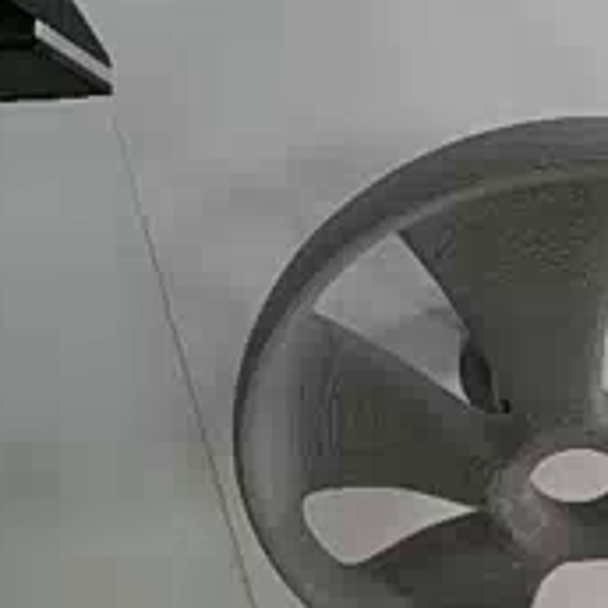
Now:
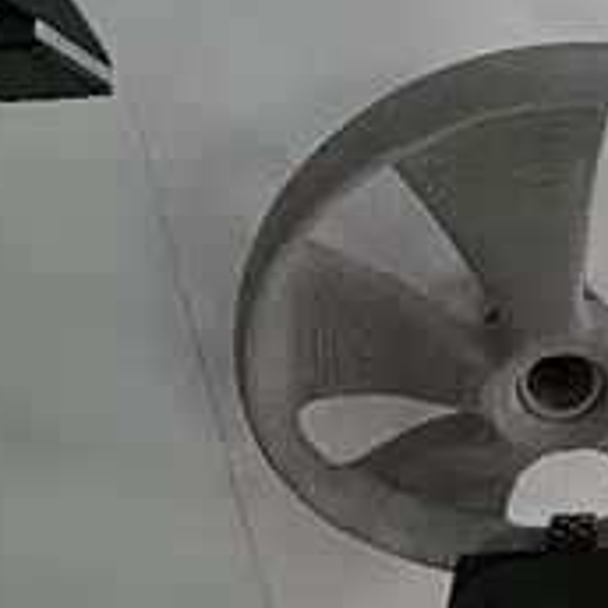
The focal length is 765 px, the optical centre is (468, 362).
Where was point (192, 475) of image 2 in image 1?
[185, 507]
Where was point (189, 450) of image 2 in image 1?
[181, 483]
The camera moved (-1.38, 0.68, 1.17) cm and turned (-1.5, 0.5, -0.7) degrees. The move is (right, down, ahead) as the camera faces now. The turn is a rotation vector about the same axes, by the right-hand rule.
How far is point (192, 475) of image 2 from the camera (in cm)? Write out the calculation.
Match in image 1: (185, 507)
Lens distortion: small
Without the rotation = (185, 507) rotated by (1.5, -0.5, 0.7) degrees = (177, 483)
Parallax in x = 177 - 192 = -15 px
Pixels from centre = 177 - 468 = -291 px
Depth = (focal length · move right - pixels from centre · move ahead) / parallax = (765 · (-1.38) - (-291) · 1.17) / (-15) = (-1055.7 - (-340.47)) / (-15) = -715.23 / (-15) = 47.7 cm
